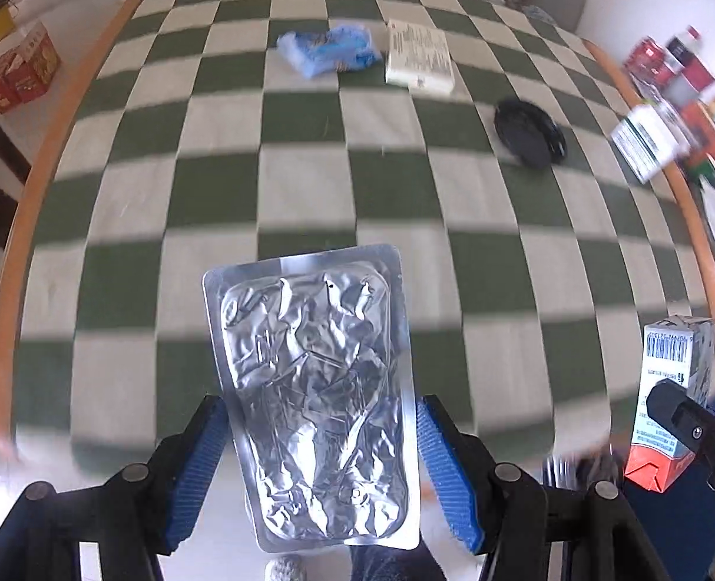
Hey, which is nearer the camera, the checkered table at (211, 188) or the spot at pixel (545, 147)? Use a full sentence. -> For the checkered table at (211, 188) versus the spot at pixel (545, 147), closer to the camera is the checkered table at (211, 188).
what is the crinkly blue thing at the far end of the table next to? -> it's next to a small whitish box.
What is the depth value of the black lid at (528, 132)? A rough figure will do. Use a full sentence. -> Seen from the camera, the black lid at (528, 132) lies at a depth of 0.34 meters.
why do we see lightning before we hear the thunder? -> light travels much faster than sound, so the flash reaches us first.
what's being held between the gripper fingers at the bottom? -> a shiny silver foil packet
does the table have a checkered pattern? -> yes, it does
